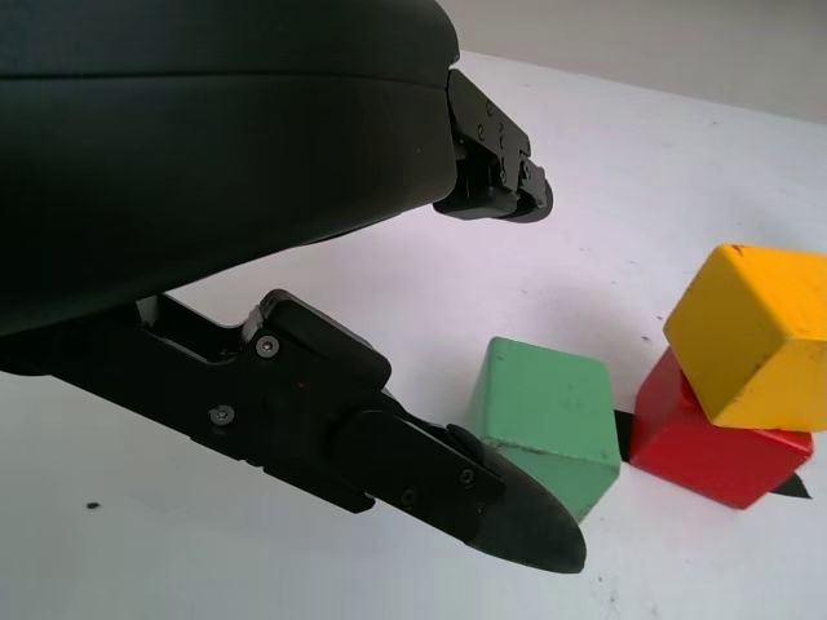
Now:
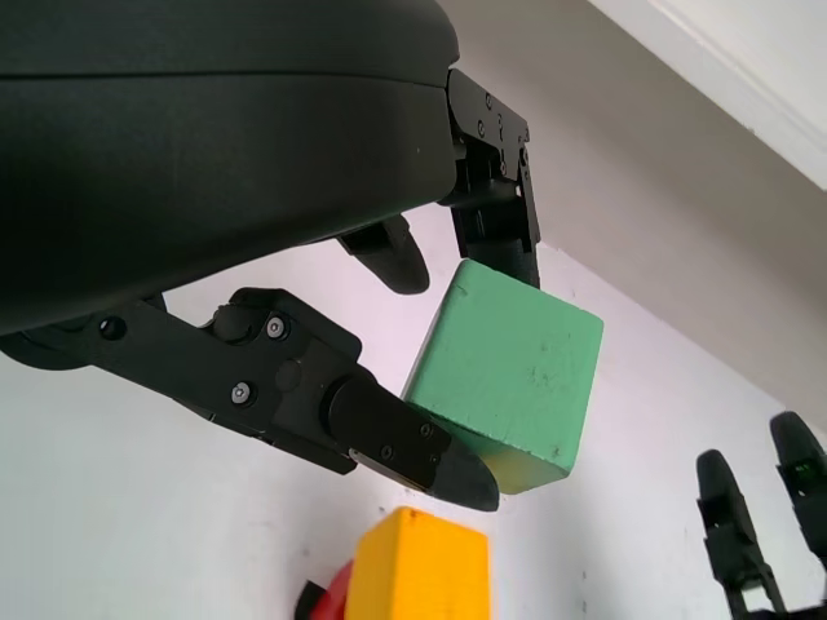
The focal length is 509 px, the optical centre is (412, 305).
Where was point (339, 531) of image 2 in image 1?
[610, 362]
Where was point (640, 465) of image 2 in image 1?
out of view
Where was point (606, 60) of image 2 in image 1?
out of view
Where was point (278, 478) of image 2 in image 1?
[528, 330]
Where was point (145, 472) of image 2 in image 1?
[408, 351]
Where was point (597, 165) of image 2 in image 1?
out of view
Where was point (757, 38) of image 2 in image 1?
out of view
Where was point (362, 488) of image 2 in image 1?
[611, 322]
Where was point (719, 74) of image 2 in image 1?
out of view
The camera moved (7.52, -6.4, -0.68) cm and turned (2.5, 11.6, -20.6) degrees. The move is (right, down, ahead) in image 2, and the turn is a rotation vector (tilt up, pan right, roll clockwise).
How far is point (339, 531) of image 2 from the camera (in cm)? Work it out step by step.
Same point in image 1: (610, 362)
Lens distortion: small
Corrected for the turn = (610, 362) rotated by (-2.5, -11.6, 20.6) degrees = (467, 426)
Disparity in x = 467 - 339 = 128 px
Pixels from centre = 467 - 412 = 55 px
Depth = (focal length · move right - pixels from centre · move ahead) / disparity = (509 · 7.52 - 55 · (-0.68)) / 128 = (3827.68 - (-37.4)) / 128 = 3865.08 / 128 = 30.2 cm
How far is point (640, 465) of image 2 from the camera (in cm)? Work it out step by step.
Same point in image 1: out of view, so can't triangulate
Depth by eye ≈ 50.7 cm
